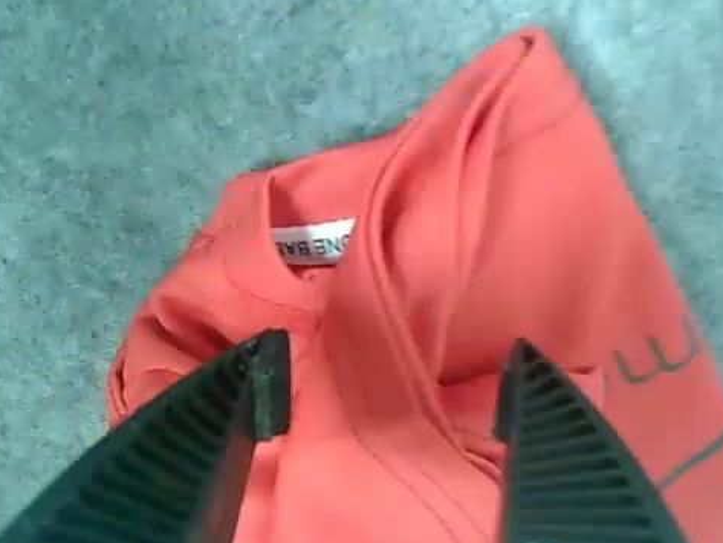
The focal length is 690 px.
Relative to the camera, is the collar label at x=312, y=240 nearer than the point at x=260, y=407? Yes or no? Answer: No.
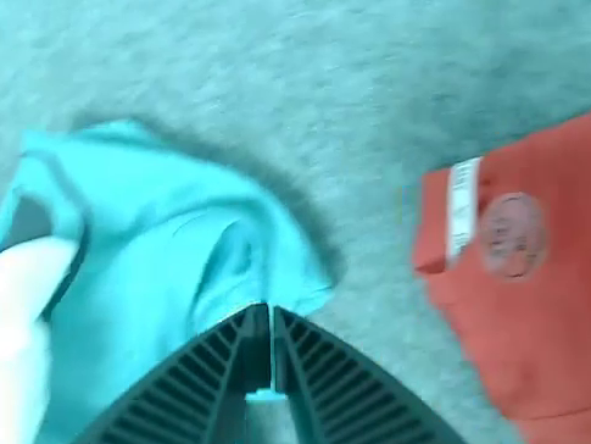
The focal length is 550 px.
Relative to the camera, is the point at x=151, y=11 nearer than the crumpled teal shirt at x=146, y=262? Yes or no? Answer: No.
